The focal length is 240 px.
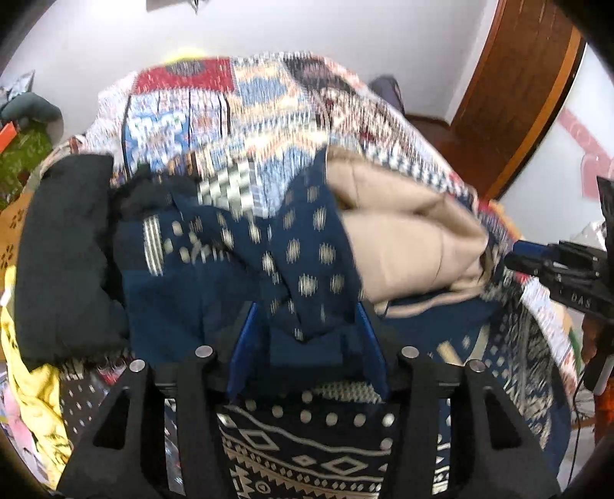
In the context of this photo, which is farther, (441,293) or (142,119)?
(142,119)

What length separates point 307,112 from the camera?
0.40 metres

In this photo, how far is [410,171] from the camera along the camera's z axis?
355 millimetres

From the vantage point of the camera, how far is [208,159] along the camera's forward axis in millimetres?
283

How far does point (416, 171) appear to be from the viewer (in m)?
0.36

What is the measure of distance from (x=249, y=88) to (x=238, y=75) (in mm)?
74

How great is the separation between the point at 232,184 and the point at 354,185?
0.14 meters

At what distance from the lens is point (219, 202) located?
0.26m

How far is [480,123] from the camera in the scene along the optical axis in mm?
1325

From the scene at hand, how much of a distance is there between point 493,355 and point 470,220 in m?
0.15

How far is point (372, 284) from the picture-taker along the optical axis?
0.545ft

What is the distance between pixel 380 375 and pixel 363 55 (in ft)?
5.36

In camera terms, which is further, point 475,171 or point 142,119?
point 475,171

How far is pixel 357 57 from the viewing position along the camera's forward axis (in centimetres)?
108.7

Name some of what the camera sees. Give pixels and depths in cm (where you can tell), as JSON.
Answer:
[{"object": "black garment", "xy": [65, 253]}, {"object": "navy patterned hoodie", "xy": [313, 249], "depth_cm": 16.1}]

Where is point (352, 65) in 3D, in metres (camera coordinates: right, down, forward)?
(0.278, -1.140, 1.136)

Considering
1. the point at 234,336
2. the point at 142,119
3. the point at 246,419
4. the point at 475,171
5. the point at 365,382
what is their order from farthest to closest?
1. the point at 475,171
2. the point at 142,119
3. the point at 365,382
4. the point at 246,419
5. the point at 234,336

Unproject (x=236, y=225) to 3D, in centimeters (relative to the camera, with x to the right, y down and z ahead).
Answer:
(-5.7, -1.8, 18.4)
